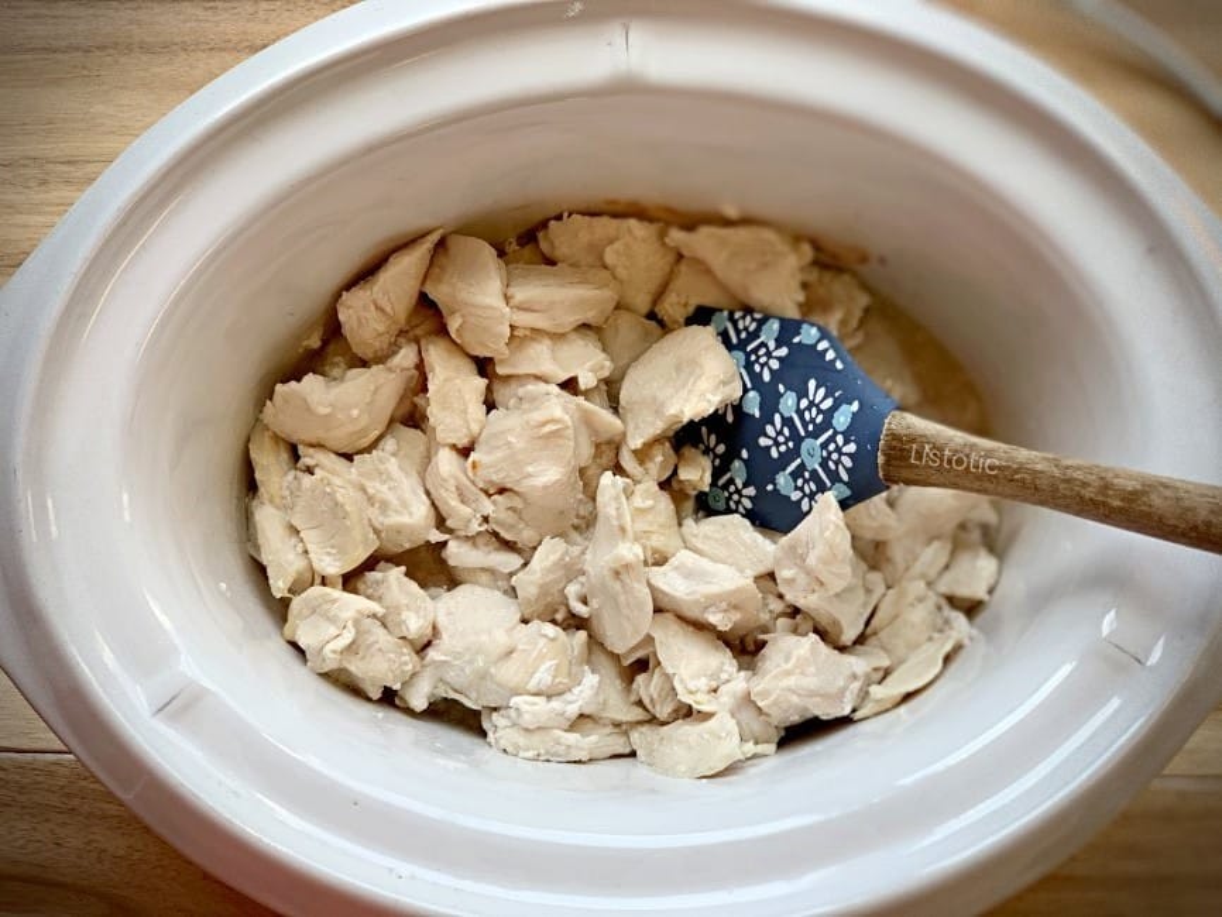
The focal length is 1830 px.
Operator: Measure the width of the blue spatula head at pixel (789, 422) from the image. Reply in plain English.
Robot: The blue spatula head at pixel (789, 422): about 6.0cm.
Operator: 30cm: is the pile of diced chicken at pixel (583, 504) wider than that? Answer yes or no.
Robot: no
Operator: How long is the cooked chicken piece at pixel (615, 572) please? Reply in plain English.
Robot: Somewhere around 5.1cm.
